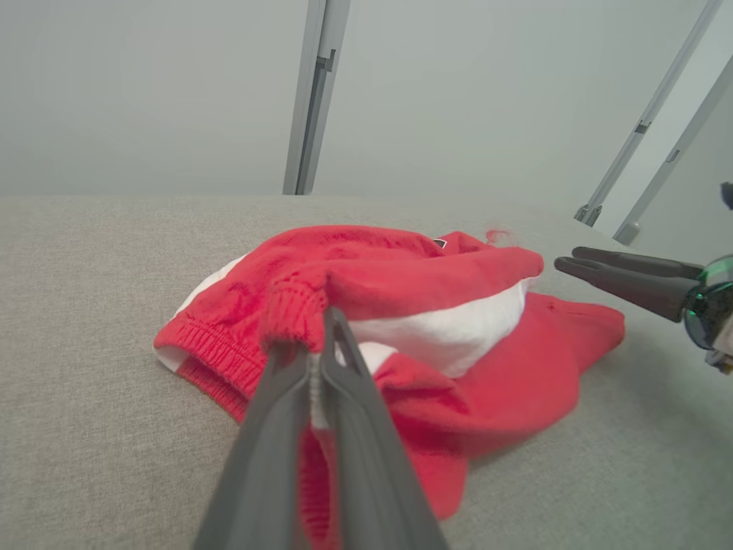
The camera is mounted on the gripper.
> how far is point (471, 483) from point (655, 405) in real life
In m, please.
0.175
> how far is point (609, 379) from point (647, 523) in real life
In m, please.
0.101
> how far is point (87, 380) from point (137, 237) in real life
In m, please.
0.145
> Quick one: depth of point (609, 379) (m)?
0.288
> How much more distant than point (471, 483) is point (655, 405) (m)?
0.089
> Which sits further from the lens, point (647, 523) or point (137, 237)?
point (137, 237)
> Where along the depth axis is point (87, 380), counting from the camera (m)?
0.169
